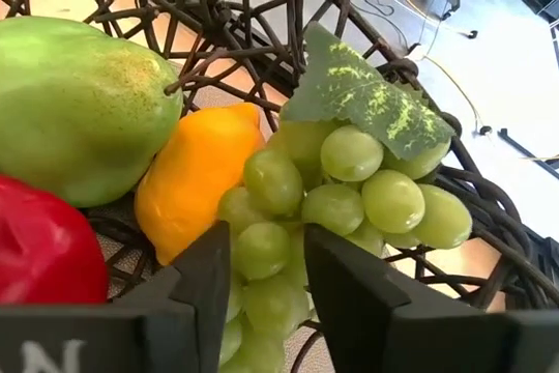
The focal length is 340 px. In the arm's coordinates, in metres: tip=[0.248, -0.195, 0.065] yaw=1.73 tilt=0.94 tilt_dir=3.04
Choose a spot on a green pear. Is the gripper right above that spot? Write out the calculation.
Green pear: pixel (61, 104)
Where the gripper would land: (268, 243)
Error right in the image ≈ -0.071 m
Error up in the image ≈ 0.037 m
Image right, in the arm's axes = (cos(yaw), sin(yaw)) = (cos(1.73), sin(1.73)) = (-0.159, 0.987)
Image up, in the arm's axes = (-sin(yaw), cos(yaw)) = (-0.987, -0.159)
Move = error right × image right + error up × image up = -0.071 × (-0.159, 0.987) + 0.037 × (-0.987, -0.159) = (-0.025, -0.076) m
Goal = tip + move = (0.248, -0.195) + (-0.025, -0.076) = (0.223, -0.271) m
Length of the move = √((-0.025)² + (-0.076)²) = 0.080 m
Lined up (within 0.02 m)? 0.080 ≥ 0.02, so no
